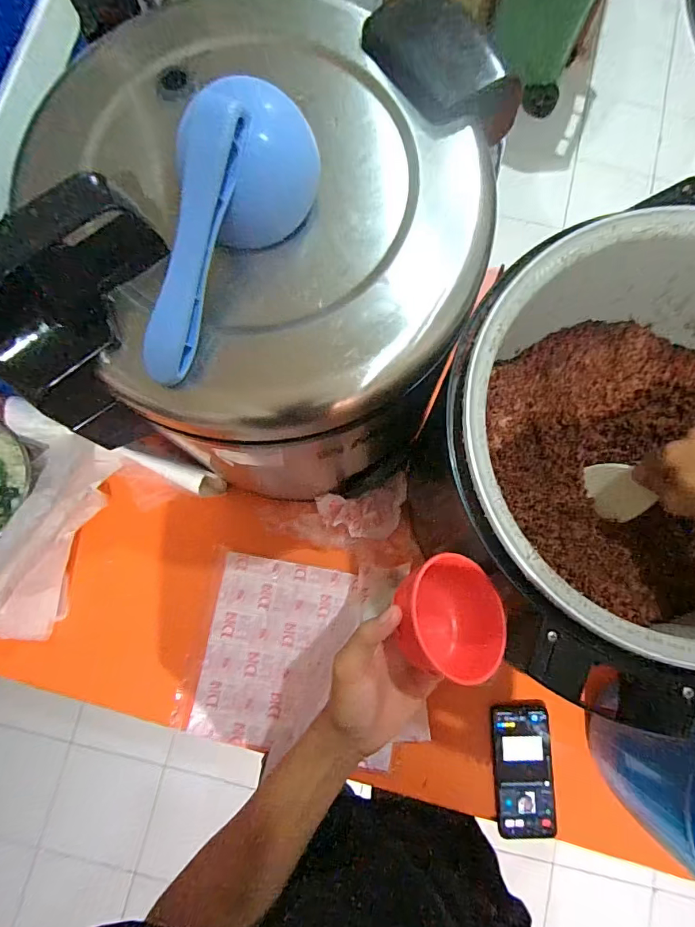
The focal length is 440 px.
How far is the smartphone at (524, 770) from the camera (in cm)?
58.3
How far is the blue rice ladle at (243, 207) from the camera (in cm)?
28.3
